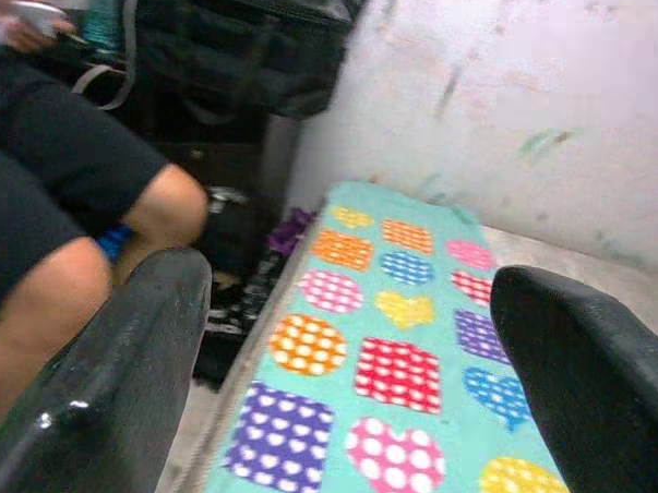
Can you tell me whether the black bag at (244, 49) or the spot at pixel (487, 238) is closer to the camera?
the black bag at (244, 49)
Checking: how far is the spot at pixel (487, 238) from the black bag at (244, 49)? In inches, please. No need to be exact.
32 in
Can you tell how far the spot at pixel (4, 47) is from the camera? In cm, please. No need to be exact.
69 cm
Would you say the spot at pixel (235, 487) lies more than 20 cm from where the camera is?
yes
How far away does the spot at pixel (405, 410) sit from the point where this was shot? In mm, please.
628 mm
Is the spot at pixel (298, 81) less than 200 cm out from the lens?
yes
